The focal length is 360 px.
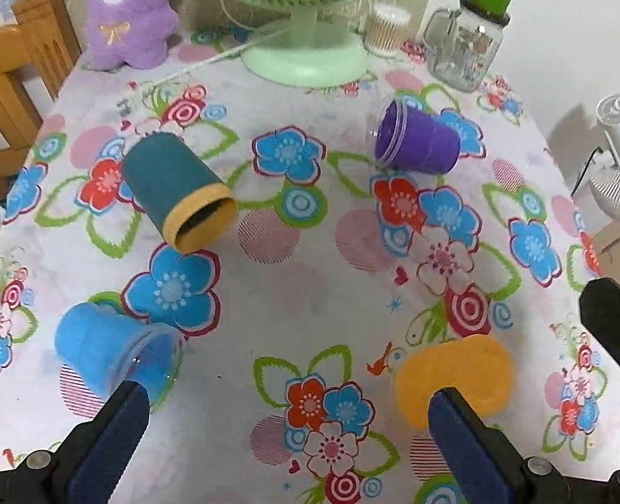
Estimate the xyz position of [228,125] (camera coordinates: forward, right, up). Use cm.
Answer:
(37.7, -8.8, 14.2)

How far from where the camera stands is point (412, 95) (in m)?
0.443

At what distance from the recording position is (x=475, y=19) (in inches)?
14.41

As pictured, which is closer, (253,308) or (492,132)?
(253,308)

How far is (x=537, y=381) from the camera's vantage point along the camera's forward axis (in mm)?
281

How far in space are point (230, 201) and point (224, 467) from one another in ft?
0.700

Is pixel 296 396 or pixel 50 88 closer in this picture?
pixel 296 396

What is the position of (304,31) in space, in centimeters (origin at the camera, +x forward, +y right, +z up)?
(41.0, -0.3, 28.9)

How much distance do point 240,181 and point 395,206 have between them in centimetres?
15.3

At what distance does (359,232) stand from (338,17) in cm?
39.9

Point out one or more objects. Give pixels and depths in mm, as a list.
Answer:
- tabletop (257, 286): 294 mm
- orange cup (454, 373): 205 mm

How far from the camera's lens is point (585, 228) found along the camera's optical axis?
1.261 ft

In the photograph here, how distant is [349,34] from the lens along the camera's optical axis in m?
0.465

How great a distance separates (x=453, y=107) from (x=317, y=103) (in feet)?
0.639

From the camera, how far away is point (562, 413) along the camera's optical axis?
10.53 inches

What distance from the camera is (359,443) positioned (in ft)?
0.801

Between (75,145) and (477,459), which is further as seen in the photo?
(75,145)

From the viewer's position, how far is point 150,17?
365 millimetres
